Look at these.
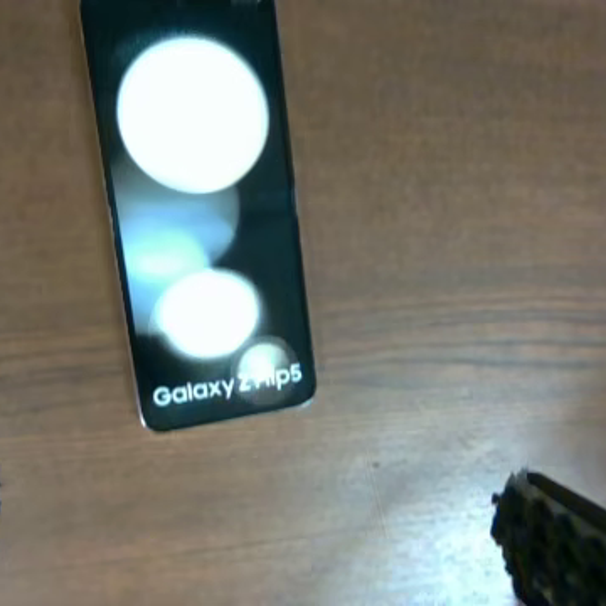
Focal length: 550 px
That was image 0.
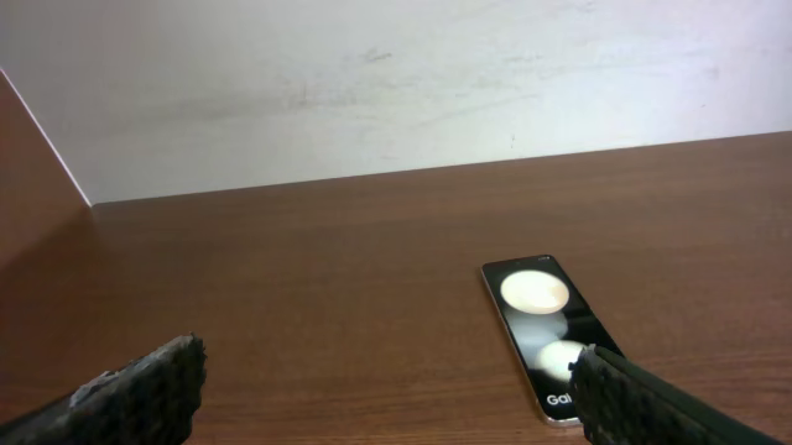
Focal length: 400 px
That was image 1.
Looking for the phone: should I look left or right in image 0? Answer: left
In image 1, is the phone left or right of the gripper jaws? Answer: right
